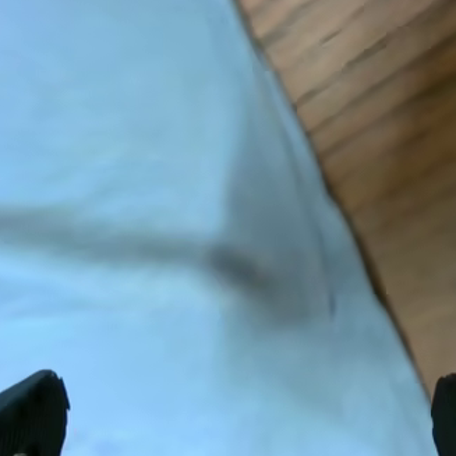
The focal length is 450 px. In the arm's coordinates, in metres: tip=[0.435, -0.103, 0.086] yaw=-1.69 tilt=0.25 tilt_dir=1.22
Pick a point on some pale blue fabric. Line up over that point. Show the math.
Pale blue fabric: at (74, 221)
Going straight down, the gripper lands at: (304, 242)
Offset right in the image ≈ -0.101 m
Offset up in the image ≈ -0.001 m
Image right, in the arm's axes = (cos(yaw), sin(yaw)) = (cos(-1.69), sin(-1.69)) = (-0.119, -0.993)
Image up, in the arm's axes = (-sin(yaw), cos(yaw)) = (0.993, -0.119)
Move = offset right × image right + offset up × image up = -0.101 × (-0.119, -0.993) + (-0.001) × (0.993, -0.119) = (0.011, 0.100) m
Goal = tip + move = (0.435, -0.103) + (0.011, 0.100) = (0.446, -0.003) m
Distance to move = √(0.011² + 0.100²) = 0.101 m
Already lined up (within 0.02 m)? 0.101 ≥ 0.02, so no
